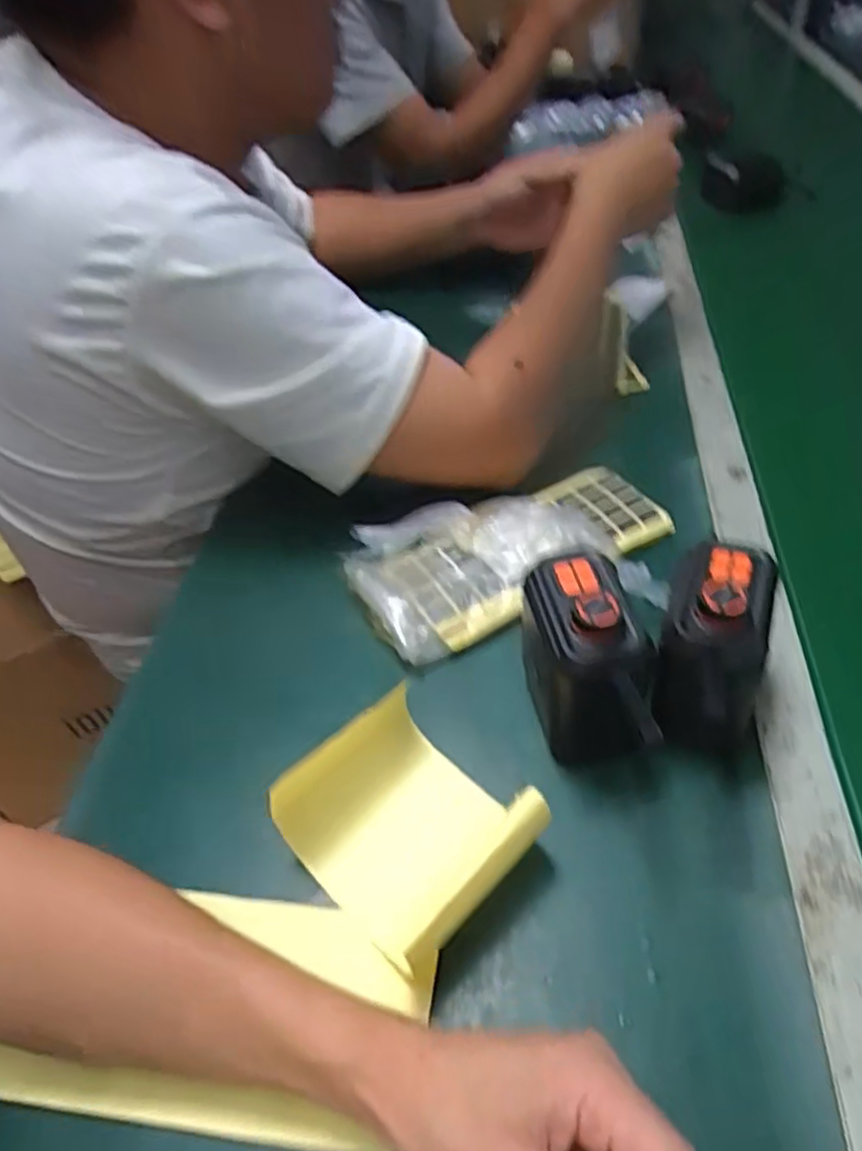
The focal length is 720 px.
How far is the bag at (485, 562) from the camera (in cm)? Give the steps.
Edges: (366, 617), (660, 506)
True span ≈ 23.1 cm
Apparent span = √((660 - 366)² + (617 - 506)²) = 314 px
Depth = focal length · true span / apparent span = 720 · 23.1 / 314 = 53.0 cm
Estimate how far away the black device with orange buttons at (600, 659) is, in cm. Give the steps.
Edges: (563, 555), (614, 758)
True span ≈ 11.7 cm
Apparent span = √((614 - 563)² + (758 - 555)²) = 209 px
Depth = focal length · true span / apparent span = 720 · 11.7 / 209 = 40.3 cm
